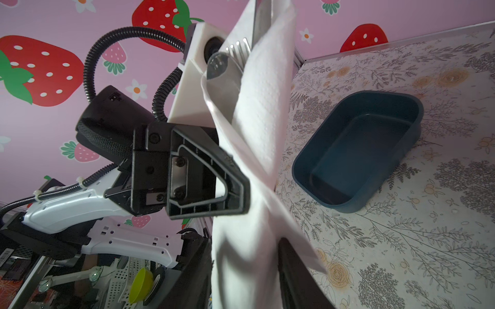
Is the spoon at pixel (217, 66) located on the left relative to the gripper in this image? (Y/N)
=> Y
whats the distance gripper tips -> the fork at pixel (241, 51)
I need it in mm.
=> 102 mm
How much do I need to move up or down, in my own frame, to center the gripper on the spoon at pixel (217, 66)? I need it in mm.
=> up: 83 mm
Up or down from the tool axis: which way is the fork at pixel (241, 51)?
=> up
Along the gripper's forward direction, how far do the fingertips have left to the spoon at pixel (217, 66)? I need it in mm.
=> 48 mm
